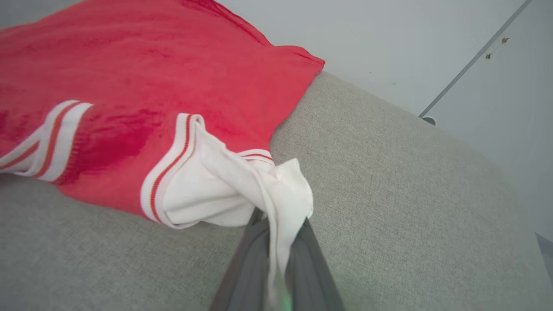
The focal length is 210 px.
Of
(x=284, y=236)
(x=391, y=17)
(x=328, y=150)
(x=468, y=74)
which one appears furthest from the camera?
(x=468, y=74)

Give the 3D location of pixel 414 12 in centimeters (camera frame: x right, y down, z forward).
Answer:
(27.1, -31.3, 40.4)

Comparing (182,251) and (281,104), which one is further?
(281,104)

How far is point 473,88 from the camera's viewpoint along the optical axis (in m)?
0.49

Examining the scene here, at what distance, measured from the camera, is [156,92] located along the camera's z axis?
19.2cm

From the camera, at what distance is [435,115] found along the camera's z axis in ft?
1.87

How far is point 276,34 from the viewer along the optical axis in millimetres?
537

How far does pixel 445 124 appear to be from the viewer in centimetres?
57.6

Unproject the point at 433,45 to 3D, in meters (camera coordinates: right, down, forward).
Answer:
(0.324, -0.263, 0.427)

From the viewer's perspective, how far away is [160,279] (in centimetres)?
14.0

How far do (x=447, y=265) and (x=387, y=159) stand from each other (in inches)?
4.79

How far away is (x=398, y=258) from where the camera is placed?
0.602ft

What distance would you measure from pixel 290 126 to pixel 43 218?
22.2 cm

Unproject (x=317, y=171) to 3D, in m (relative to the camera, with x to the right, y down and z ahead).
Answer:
(0.040, -0.001, 0.213)

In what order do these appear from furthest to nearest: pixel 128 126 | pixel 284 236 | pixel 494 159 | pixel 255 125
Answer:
pixel 494 159, pixel 255 125, pixel 128 126, pixel 284 236

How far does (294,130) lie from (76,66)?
0.736ft

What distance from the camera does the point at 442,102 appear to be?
54.2cm

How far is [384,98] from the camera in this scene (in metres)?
0.54

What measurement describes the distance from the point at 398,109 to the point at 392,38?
208 mm

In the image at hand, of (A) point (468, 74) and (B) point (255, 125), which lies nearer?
(B) point (255, 125)

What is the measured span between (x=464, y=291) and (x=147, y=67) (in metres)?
0.37

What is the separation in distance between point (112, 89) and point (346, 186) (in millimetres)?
231
